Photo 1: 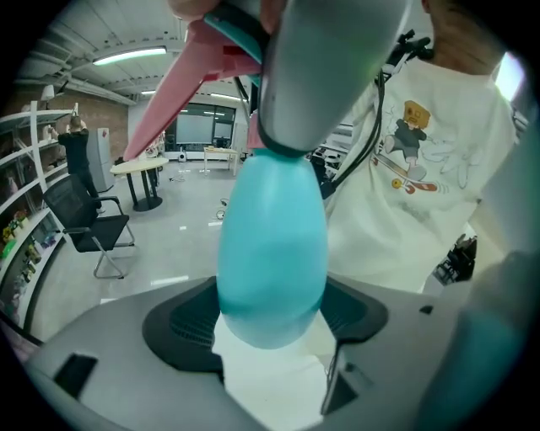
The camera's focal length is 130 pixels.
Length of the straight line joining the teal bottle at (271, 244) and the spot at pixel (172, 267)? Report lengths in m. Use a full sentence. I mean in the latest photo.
The direct distance between the teal bottle at (271, 244) and the spot at pixel (172, 267) works out to 1.595 metres.
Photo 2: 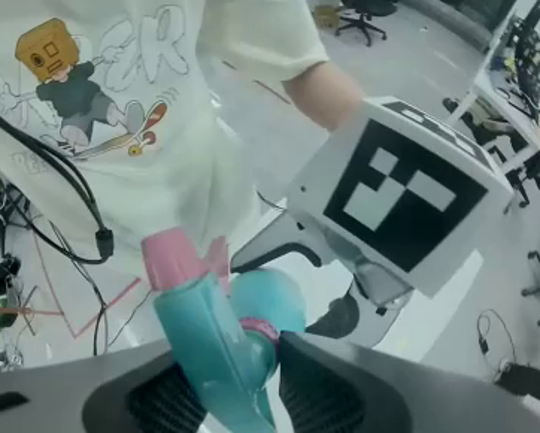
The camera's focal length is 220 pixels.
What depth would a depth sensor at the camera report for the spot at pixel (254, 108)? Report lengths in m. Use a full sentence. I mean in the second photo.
The spot at pixel (254, 108) is at a depth of 1.814 metres.
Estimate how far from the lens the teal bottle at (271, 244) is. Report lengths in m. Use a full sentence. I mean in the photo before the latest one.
The depth of the teal bottle at (271, 244) is 0.052 metres.
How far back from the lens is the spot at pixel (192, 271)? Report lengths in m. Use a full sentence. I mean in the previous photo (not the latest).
The distance between the lens and the spot at pixel (192, 271) is 1.158 metres.
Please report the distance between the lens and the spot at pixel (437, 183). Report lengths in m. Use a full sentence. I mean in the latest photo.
The distance between the lens and the spot at pixel (437, 183) is 0.074 metres.
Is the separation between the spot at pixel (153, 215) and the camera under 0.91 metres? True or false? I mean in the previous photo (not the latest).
false
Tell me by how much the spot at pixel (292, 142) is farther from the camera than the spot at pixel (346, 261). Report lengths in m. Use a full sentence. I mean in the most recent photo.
The distance from the camera to the spot at pixel (292, 142) exceeds that to the spot at pixel (346, 261) by 1.556 metres.
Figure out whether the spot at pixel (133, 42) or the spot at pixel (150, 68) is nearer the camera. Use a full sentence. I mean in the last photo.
Between the spot at pixel (133, 42) and the spot at pixel (150, 68), the nearer to the camera turns out to be the spot at pixel (133, 42).
